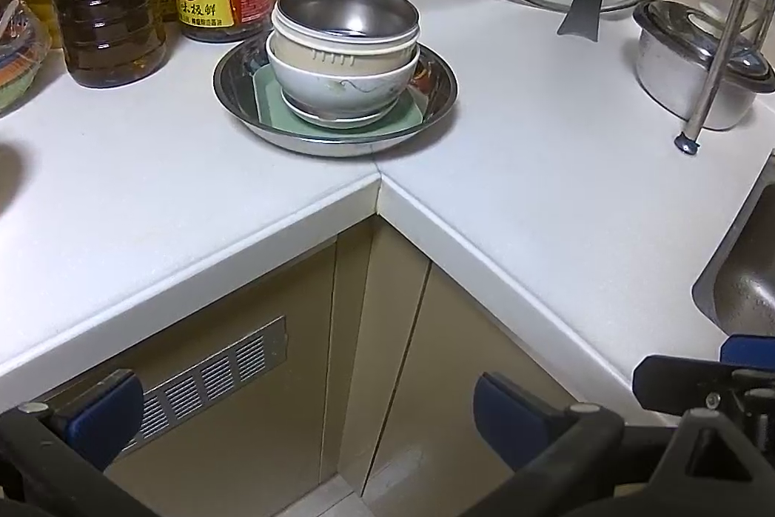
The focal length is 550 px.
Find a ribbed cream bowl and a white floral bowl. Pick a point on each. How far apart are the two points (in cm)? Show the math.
Ribbed cream bowl: pixel (344, 51), depth ≈ 38.3 cm
White floral bowl: pixel (340, 89), depth ≈ 40.4 cm
Gap across the image ≈ 2.3 cm
Depth gap = 40.4 − 38.3 = 2.1 cm
Total distance = √(gap across the image² + depth gap²) = √(2.3² + 2.1²) = 3.1 cm
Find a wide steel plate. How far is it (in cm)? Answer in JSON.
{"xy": [440, 81], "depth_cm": 48.0}
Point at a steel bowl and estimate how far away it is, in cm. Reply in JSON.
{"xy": [344, 10], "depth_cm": 44.2}
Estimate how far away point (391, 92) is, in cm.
42.3
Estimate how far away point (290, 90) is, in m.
0.424
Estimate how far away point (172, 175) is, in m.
0.439
